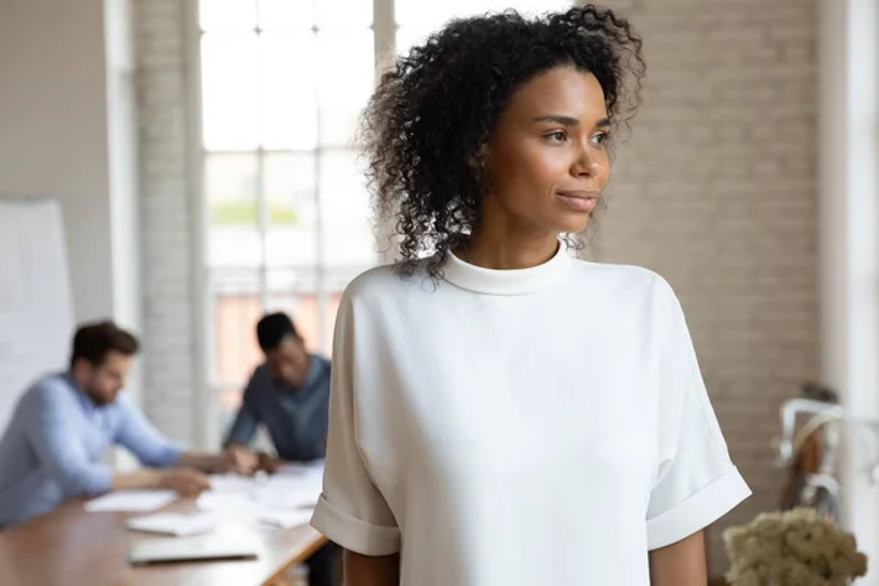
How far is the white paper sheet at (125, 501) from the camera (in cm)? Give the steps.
Opposite edges: (88, 501), (175, 500)
Real size: about 27.5 cm
Size in pixels = sqrt((175 - 88)^2 + (501 - 500)^2) = 87 px
Focal length: about 1320 px
Depth = focal length * real size / size in pixels = 1320 * 27.5 / 87 = 417.2 cm
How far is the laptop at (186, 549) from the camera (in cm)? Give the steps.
Opposite edges: (130, 549), (260, 544)
Real size: about 33.0 cm
Size in pixels = sqrt((260 - 130)^2 + (549 - 544)^2) = 130 px
Depth = focal length * real size / size in pixels = 1320 * 33.0 / 130 = 335.1 cm
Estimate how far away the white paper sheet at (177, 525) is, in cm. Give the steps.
Opposite edges: (126, 525), (216, 522)
Real size: about 25.6 cm
Size in pixels = sqrt((216 - 126)^2 + (525 - 522)^2) = 90 px
Depth = focal length * real size / size in pixels = 1320 * 25.6 / 90 = 375.5 cm
